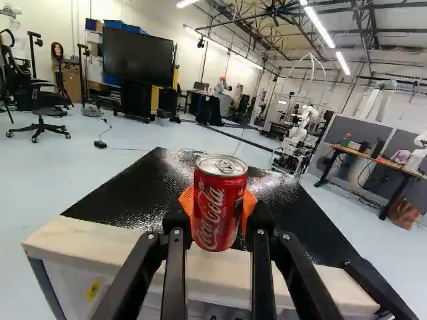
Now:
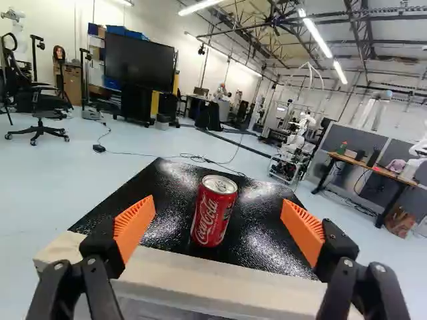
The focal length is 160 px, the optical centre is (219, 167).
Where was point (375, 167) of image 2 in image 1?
[379, 158]
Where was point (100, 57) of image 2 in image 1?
[98, 52]
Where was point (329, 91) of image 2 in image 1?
[331, 82]
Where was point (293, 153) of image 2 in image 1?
[296, 145]
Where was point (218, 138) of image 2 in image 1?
[219, 133]
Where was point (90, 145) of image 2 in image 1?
[91, 142]
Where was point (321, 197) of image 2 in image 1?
[324, 189]
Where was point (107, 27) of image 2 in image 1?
[105, 21]
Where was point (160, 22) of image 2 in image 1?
[158, 15]
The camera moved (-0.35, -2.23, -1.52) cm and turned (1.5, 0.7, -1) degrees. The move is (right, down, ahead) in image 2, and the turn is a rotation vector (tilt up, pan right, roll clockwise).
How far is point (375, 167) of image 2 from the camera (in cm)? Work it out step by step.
Match in image 1: (379, 158)
Lens distortion: small
With the camera's turn undone = (379, 158) rotated by (-1.5, -0.7, 1) degrees = (375, 165)
Shift in y = 165 − 167 = -2 px, too small to triangulate
Depth ≈ 233.1 cm
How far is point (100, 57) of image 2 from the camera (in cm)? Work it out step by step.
Match in image 1: (98, 52)
Lens distortion: small
With the camera's turn undone = (98, 52) rotated by (-1.5, -0.7, 1) degrees = (99, 55)
Shift in y = 55 − 57 = -2 px, too small to triangulate
Depth ≈ 377.0 cm
